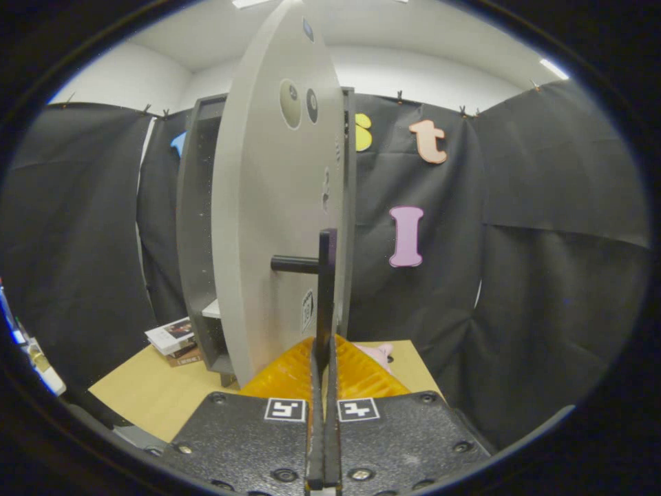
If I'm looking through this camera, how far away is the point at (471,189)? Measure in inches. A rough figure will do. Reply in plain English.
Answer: The depth of the point at (471,189) is 19 inches.
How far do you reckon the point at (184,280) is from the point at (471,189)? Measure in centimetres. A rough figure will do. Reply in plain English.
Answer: Going straight from the point at (184,280) to the point at (471,189) covers 64 centimetres.
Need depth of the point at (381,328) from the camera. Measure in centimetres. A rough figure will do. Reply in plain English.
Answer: The estimated depth of the point at (381,328) from the camera is 56 centimetres.
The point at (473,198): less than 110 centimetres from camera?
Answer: Yes.
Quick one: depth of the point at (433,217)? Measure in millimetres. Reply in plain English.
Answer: Looking through the camera, the point at (433,217) is about 517 millimetres away.
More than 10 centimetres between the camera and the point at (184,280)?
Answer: Yes.
